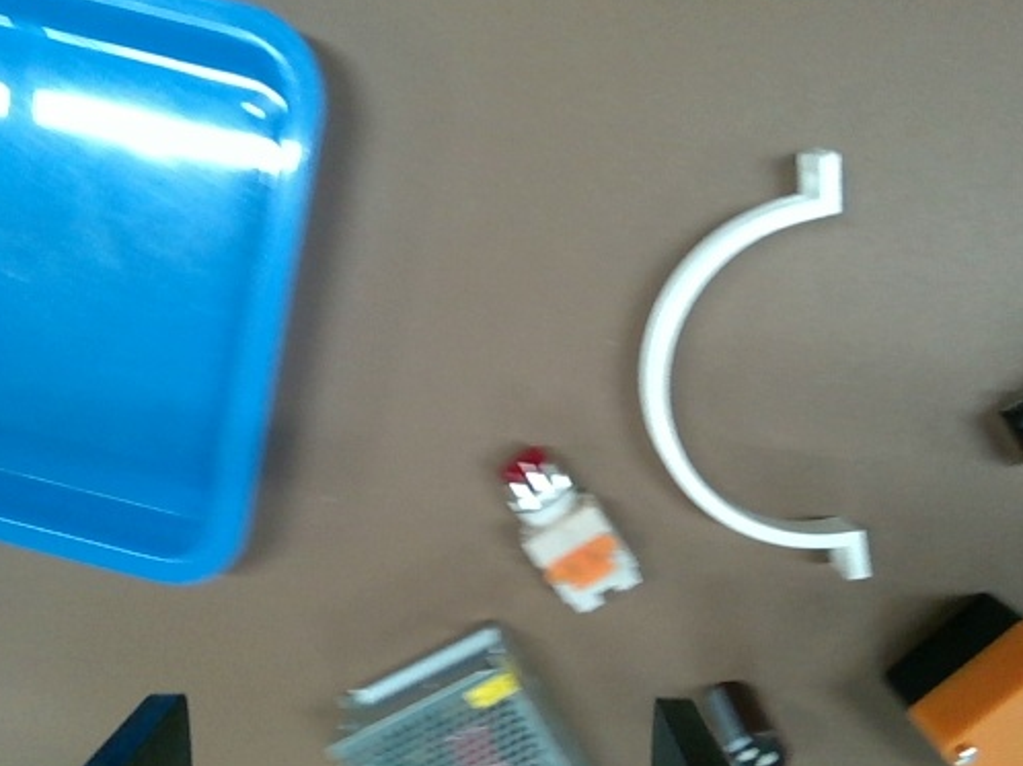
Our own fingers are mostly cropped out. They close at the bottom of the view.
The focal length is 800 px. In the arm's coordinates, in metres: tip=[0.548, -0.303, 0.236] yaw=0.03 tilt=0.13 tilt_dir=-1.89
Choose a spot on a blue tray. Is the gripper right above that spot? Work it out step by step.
Blue tray: at (64, 150)
Going straight down, the gripper lands at: (471, 465)
Gap right in the image ≈ -0.187 m
Gap up in the image ≈ 0.155 m
Image right, in the arm's axes = (cos(yaw), sin(yaw)) = (cos(0.03), sin(0.03)) = (1.000, 0.030)
Image up, in the arm's axes = (-sin(yaw), cos(yaw)) = (-0.030, 1.000)
Move = gap right × image right + gap up × image up = -0.187 × (1.000, 0.030) + 0.155 × (-0.030, 1.000) = (-0.192, 0.149) m
New position = tip + move = (0.548, -0.303) + (-0.192, 0.149) = (0.356, -0.154) m
Length of the move = √((-0.192)² + 0.149²) = 0.243 m
Lined up (within 0.02 m)? 0.243 ≥ 0.02, so no
